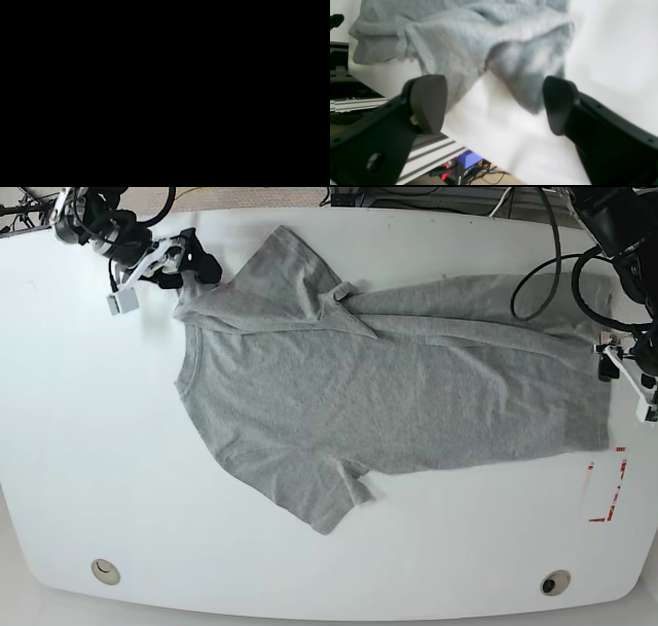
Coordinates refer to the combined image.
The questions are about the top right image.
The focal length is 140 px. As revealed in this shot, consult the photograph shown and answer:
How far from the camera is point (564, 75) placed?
0.117m

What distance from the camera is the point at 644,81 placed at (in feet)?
0.298

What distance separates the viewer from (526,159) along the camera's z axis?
0.140 metres

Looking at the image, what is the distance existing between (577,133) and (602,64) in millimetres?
67

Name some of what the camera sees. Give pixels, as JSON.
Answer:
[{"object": "T-shirt", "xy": [483, 39]}]

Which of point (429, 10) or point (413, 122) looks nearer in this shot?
point (413, 122)

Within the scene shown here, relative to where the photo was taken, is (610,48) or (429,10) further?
(429,10)

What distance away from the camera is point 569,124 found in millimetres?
70

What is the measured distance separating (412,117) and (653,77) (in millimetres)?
146

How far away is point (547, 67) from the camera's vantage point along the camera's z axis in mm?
125

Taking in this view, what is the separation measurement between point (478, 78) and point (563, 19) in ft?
0.335

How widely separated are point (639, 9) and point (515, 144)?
0.468 feet

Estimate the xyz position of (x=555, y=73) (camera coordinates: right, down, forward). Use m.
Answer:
(0.053, -0.016, 0.121)

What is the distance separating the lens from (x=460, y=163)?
351 mm

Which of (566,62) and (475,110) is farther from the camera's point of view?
(475,110)

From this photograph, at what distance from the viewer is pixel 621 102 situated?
98 mm

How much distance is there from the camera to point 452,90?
0.193 metres

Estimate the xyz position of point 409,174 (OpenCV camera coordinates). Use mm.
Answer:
(-154, 148, 252)
